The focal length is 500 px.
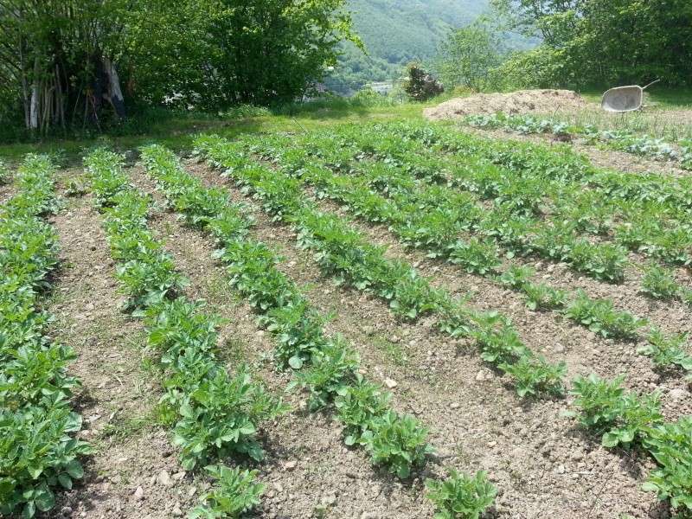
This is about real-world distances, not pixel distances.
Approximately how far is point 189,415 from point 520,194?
253 inches

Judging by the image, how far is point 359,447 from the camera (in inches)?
155

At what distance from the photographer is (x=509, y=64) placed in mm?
30797

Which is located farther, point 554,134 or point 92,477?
point 554,134

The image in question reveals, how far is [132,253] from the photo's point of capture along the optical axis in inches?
253

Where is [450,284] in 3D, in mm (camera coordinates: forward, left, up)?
(6250, -1315, -311)

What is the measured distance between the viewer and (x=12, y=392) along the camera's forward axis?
4137 mm

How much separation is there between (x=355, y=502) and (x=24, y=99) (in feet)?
51.7

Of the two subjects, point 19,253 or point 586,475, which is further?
point 19,253

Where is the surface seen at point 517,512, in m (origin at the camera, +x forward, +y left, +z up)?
(3.49, -1.21, -1.78)

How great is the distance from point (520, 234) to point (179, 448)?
5141 millimetres

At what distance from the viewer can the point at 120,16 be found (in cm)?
1398

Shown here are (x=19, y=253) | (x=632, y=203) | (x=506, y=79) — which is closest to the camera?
(x=19, y=253)

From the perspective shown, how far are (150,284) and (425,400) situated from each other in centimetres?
343

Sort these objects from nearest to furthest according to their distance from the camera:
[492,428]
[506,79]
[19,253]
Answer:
[492,428] → [19,253] → [506,79]

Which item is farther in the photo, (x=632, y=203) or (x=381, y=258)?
(x=632, y=203)

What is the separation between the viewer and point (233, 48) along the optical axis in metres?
20.1

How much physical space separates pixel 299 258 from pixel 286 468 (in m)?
3.64

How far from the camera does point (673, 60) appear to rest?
73.1ft

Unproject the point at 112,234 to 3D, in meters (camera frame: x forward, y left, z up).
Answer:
(7.17, 3.39, 0.36)

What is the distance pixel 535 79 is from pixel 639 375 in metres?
26.5

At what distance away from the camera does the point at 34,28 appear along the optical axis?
13039mm

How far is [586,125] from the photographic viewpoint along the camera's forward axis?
42.2ft
